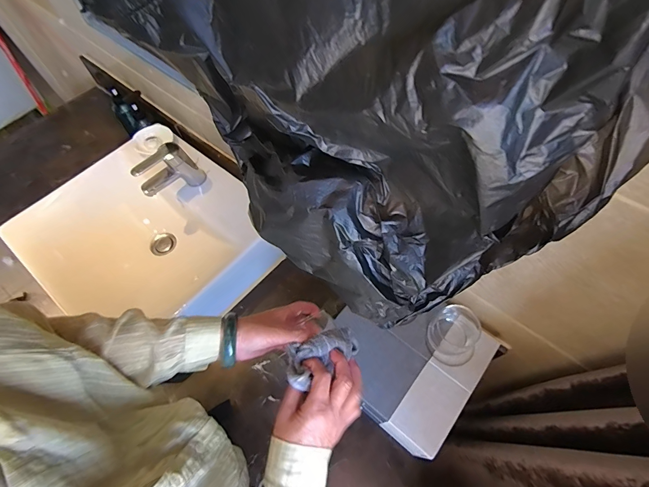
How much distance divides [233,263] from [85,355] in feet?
1.154

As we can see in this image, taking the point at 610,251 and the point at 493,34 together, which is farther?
the point at 610,251

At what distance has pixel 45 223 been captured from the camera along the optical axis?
73.8cm

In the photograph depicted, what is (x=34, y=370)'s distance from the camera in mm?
267

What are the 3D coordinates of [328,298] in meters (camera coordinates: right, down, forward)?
(0.008, 0.121, 0.750)

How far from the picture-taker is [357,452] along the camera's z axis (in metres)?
0.621

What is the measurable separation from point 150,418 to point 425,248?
368 millimetres

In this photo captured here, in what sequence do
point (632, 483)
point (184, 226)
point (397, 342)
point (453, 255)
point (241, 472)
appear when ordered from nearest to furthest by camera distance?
point (453, 255)
point (632, 483)
point (241, 472)
point (397, 342)
point (184, 226)

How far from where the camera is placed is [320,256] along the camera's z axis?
21.8 cm

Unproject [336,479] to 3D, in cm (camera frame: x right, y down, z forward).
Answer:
(2.2, 41.9, 60.4)

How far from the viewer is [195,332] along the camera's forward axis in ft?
1.333

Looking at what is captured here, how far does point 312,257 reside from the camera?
22.2 cm

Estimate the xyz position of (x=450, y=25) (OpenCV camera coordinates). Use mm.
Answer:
(36, -63, 98)

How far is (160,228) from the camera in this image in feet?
2.681

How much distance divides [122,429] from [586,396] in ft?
1.780

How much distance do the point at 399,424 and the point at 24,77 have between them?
1.806m

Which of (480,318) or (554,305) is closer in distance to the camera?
(554,305)

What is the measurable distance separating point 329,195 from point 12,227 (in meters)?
0.847

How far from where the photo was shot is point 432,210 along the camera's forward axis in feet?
0.561

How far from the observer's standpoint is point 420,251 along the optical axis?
0.179 m

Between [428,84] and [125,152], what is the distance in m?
0.852

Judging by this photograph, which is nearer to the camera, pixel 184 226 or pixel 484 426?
pixel 484 426

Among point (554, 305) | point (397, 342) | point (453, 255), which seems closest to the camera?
point (453, 255)
